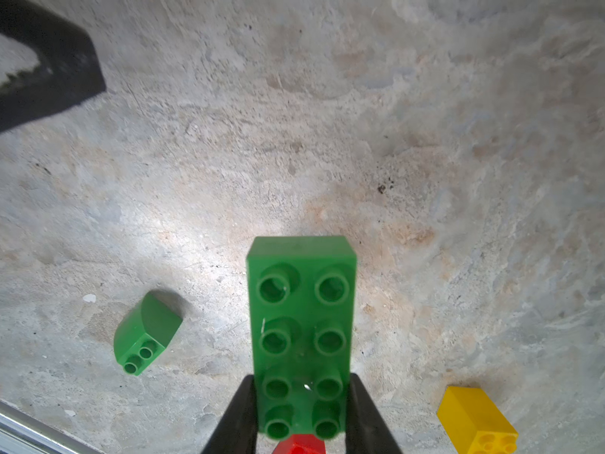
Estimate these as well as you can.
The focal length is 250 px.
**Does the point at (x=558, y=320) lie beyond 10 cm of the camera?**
Yes.

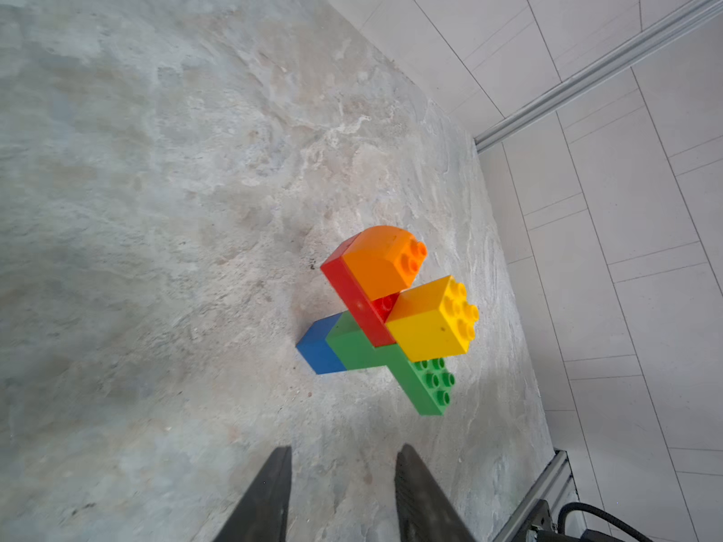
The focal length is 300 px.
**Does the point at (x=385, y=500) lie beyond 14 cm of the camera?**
Yes.

